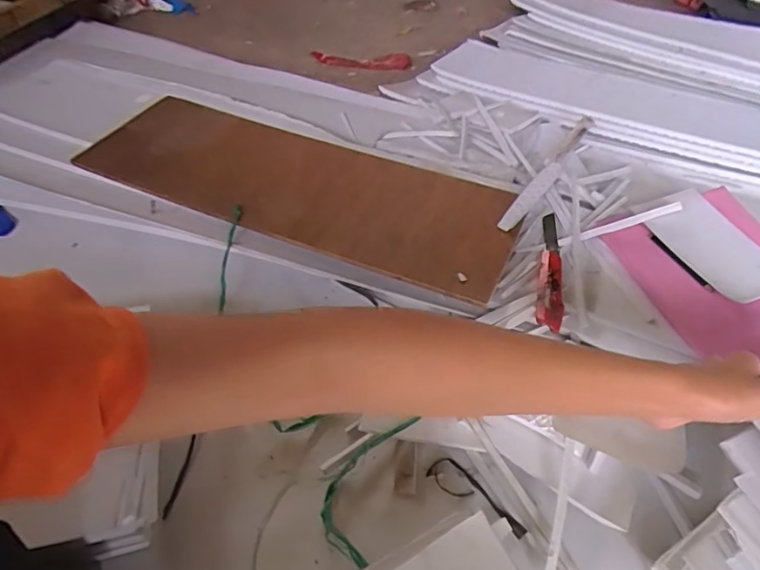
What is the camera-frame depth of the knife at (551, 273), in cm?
65.2
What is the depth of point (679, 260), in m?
0.655
